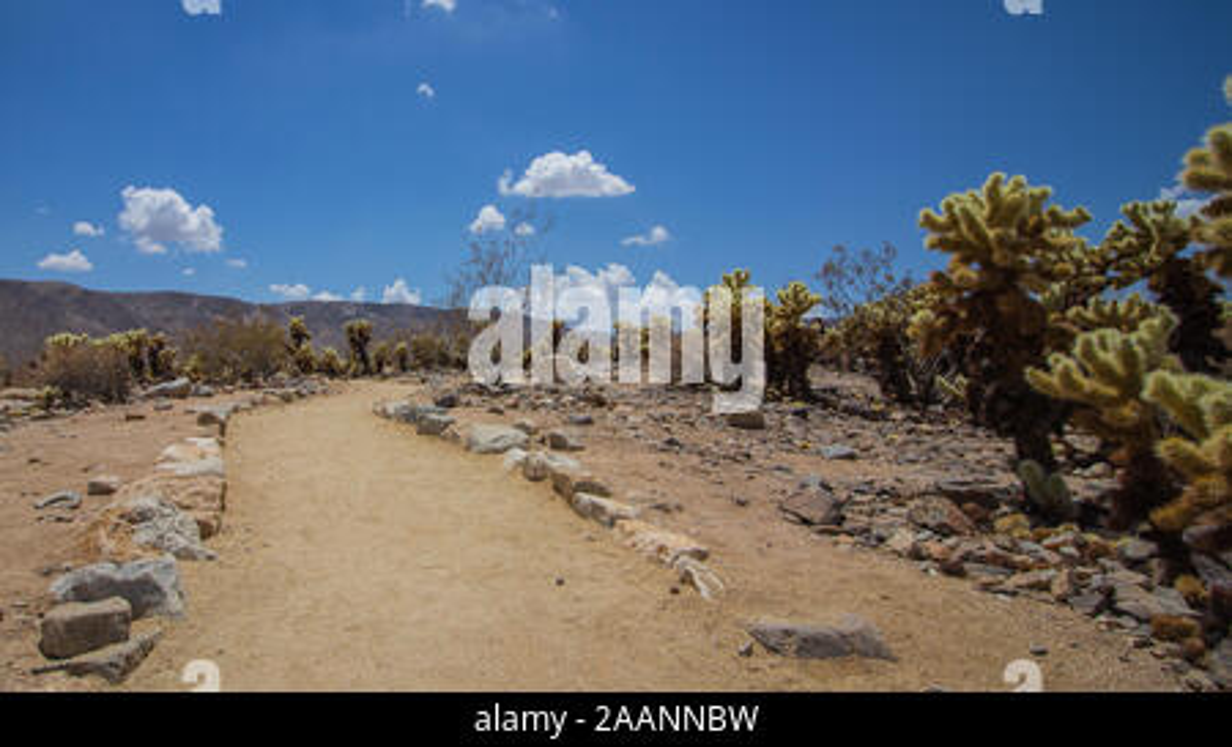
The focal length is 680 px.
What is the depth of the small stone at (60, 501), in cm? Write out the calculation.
Edge pixels: (35, 502), (81, 502)
Physical size ≈ 37.5 cm
Size in pixels = 81 - 35 = 46 px
Distance from the camera = focal length * physical size / size in pixels = 680 * 37.5 / 46 = 554.3 cm
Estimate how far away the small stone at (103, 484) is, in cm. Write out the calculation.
Edge pixels: (86, 485), (120, 484)
Physical size ≈ 29.5 cm
Size in pixels = sqrt((120 - 86)^2 + (485 - 484)^2) = 34 px
Distance from the camera = focal length * physical size / size in pixels = 680 * 29.5 / 34 = 590.0 cm
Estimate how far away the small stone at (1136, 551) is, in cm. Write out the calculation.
Edge pixels: (1116, 550), (1157, 550)
Physical size ≈ 27.4 cm
Size in pixels = 1157 - 1116 = 41 px
Distance from the camera = focal length * physical size / size in pixels = 680 * 27.4 / 41 = 454.4 cm
